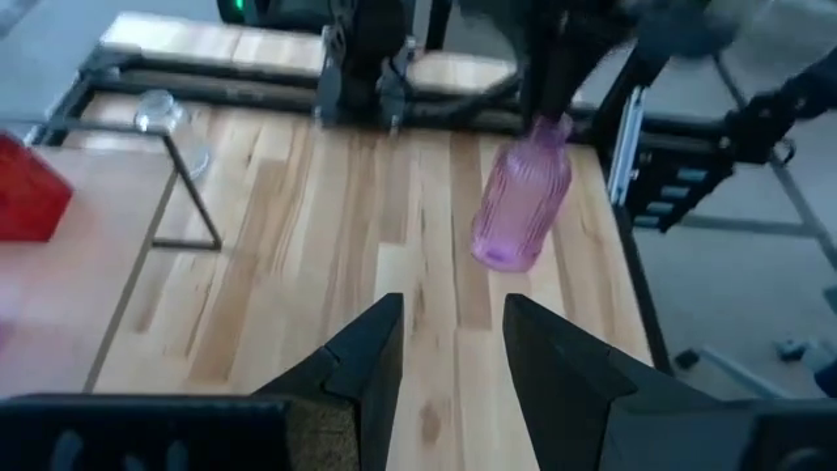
Question: Tapping the ribbed pink vase near (x=530, y=178) on its left side as the camera sees it: will that move the ribbed pink vase near (x=530, y=178) away from the red vase near (x=35, y=194)?
a. yes b. no
Answer: a. yes

Question: Asked which side of the red vase near (x=35, y=194) the ribbed pink vase near (x=530, y=178) is on, which answer would be the truth, right or left?
a. right b. left
Answer: a. right

